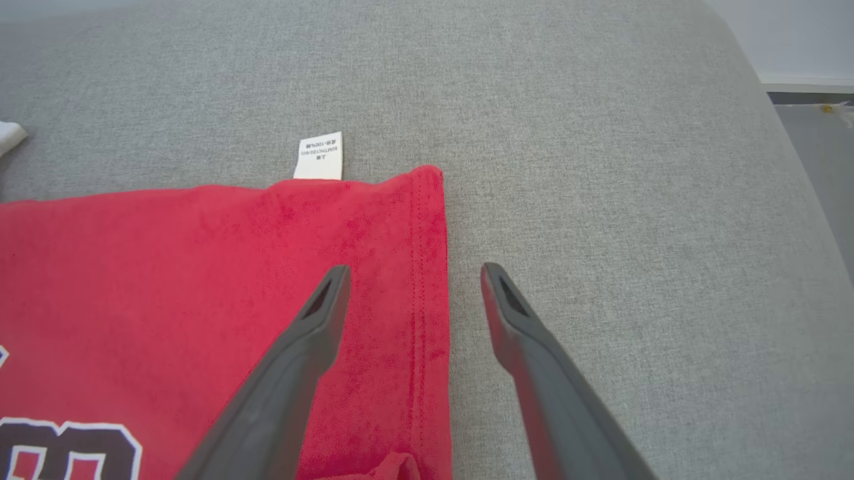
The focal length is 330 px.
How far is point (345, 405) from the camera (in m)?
0.150
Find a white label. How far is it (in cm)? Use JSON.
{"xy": [320, 157], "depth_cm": 19.1}
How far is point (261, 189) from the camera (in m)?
0.182
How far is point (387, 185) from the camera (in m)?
0.184
